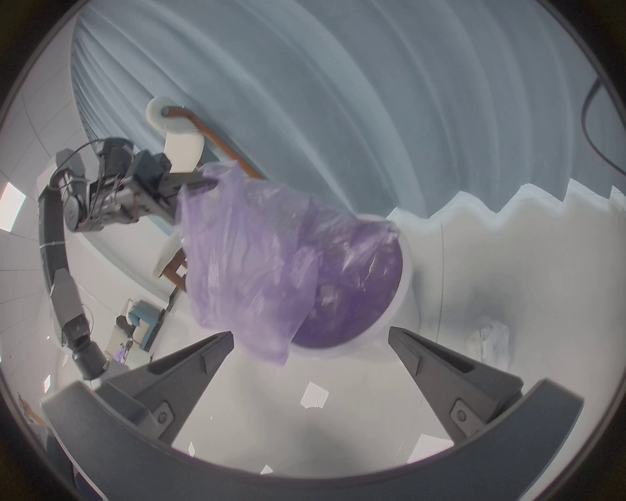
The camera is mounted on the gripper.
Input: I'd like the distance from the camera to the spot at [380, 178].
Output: 44.0 centimetres.
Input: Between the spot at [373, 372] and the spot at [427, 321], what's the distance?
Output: 15.3 centimetres.
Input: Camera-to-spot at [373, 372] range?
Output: 28.4 centimetres.
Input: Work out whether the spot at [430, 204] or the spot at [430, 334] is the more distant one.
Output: The spot at [430, 204].
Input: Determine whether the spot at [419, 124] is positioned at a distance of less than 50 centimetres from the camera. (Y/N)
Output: Y.
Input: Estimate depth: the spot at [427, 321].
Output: 29.7 centimetres.
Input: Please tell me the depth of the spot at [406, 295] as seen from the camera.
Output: 15.1 centimetres.
